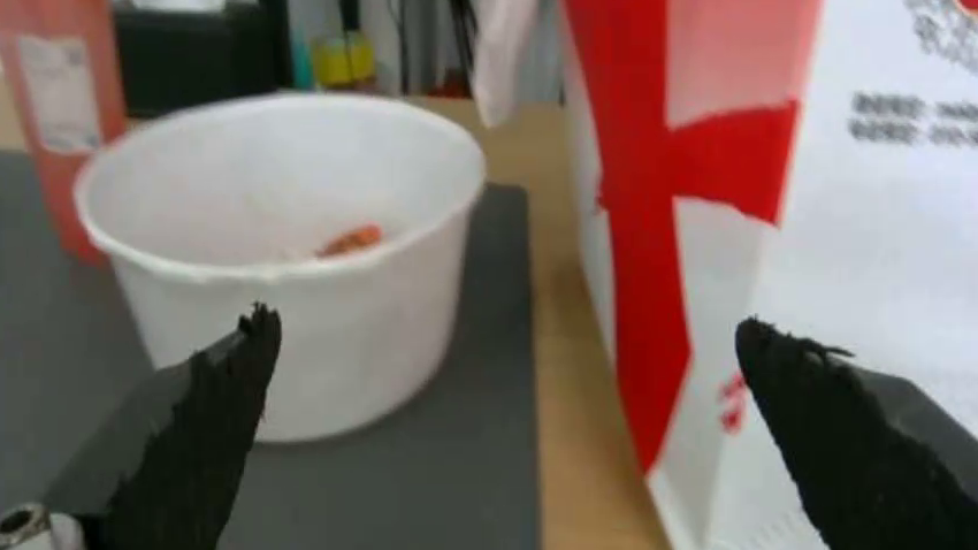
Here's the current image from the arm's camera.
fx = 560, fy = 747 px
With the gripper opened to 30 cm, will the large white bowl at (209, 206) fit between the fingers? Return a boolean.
True
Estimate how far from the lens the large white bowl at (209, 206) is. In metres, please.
0.403 m
